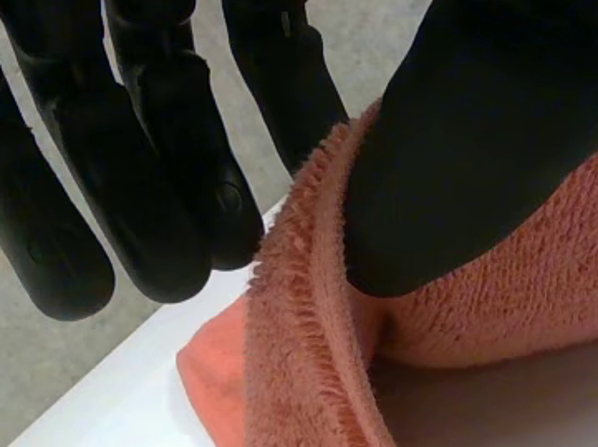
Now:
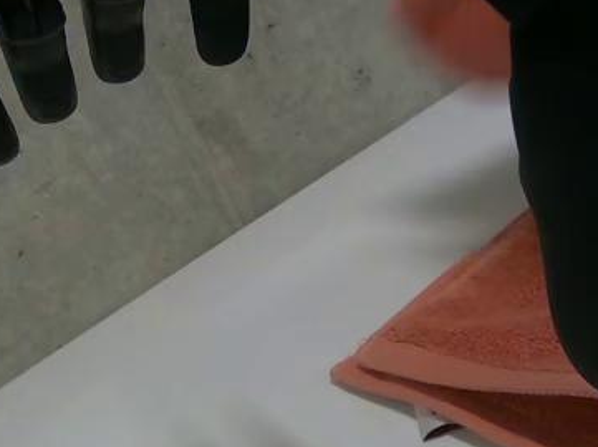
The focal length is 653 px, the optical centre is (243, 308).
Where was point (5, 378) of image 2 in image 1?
[110, 346]
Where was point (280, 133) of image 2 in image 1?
[341, 64]
